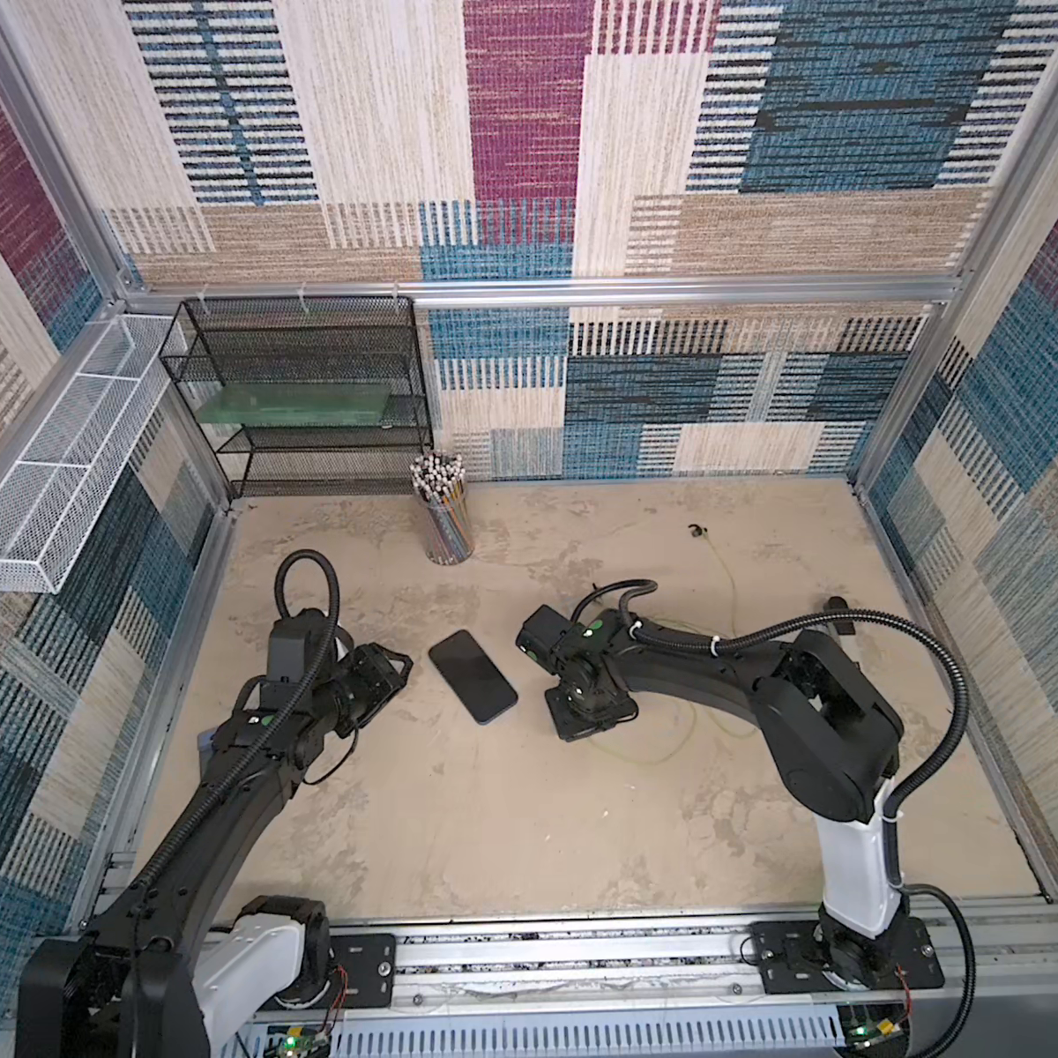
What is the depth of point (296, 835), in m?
0.85
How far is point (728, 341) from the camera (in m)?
1.06
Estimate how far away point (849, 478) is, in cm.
125.9
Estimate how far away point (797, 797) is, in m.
0.55
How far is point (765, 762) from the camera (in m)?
0.90
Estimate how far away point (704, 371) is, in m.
1.10
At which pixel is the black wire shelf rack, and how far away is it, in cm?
(291, 394), 107.5 cm
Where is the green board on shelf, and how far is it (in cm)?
(248, 405), 99.6 cm
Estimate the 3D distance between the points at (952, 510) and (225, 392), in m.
1.14
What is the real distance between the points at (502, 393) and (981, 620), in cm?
80.6
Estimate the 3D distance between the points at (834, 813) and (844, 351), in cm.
80.7
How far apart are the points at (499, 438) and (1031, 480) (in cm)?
78.1
